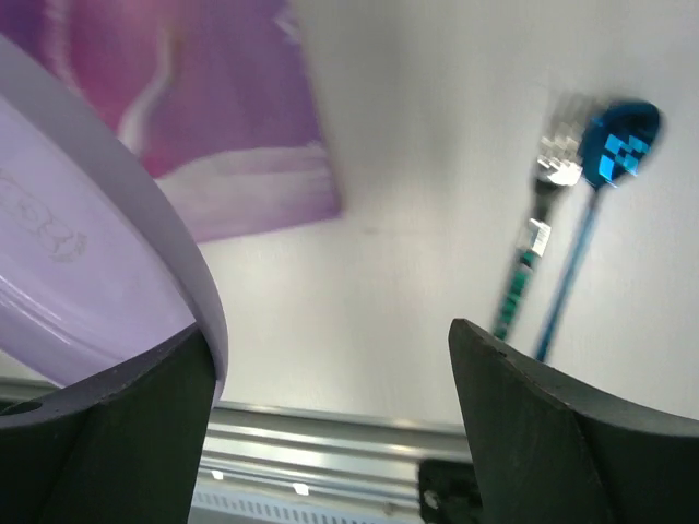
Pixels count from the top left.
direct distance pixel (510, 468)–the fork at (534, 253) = 9 inches
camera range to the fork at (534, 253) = 12 inches
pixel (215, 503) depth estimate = 19 inches
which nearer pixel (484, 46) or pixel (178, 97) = pixel (484, 46)
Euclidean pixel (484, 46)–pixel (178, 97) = 9 inches
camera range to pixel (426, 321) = 13 inches
